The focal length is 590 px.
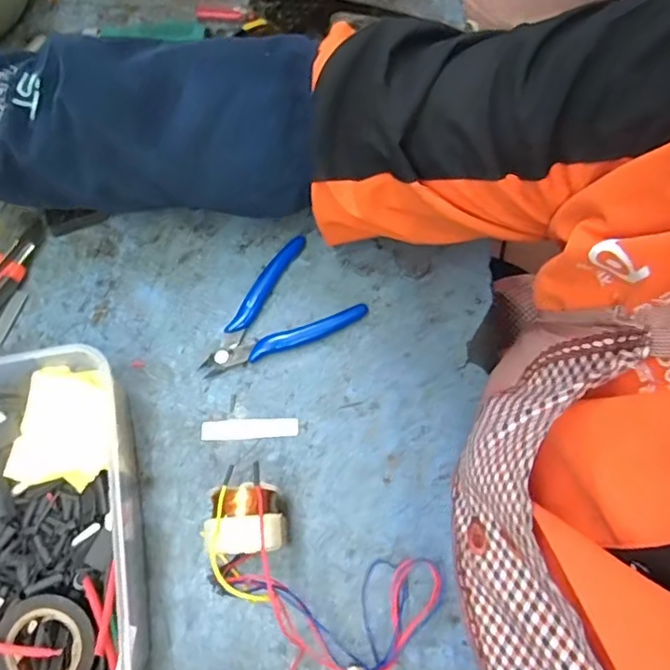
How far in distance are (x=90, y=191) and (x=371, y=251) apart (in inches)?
8.17

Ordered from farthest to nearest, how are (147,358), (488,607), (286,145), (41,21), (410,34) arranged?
1. (41,21)
2. (147,358)
3. (286,145)
4. (410,34)
5. (488,607)

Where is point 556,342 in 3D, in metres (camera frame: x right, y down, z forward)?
(0.110, 0.003, 0.297)

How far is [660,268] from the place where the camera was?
8.60 inches

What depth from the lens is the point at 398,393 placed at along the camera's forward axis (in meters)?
0.420

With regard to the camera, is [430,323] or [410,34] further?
[430,323]

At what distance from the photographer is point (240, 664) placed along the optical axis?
36.6 cm

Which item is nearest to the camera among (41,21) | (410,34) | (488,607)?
(488,607)

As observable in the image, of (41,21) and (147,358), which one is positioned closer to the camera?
(147,358)

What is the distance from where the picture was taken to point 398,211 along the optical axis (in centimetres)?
34.8

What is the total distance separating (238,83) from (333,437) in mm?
238

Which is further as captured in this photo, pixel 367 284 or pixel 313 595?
pixel 367 284

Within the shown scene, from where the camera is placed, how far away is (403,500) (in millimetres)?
395

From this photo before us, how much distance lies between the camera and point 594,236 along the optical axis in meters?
0.248

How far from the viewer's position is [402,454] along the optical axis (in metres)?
0.404

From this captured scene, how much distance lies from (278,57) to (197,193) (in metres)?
0.100

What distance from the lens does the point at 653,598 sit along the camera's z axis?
0.193 metres

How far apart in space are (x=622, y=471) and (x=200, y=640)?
0.275 m

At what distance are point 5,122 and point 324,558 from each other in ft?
1.114

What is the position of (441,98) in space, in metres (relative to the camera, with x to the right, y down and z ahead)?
(0.053, -0.118, 0.289)

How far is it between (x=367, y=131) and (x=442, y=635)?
0.986 feet

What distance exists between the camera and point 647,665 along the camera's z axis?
0.182m

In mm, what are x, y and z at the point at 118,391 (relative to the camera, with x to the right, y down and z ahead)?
(-154, 40, 415)
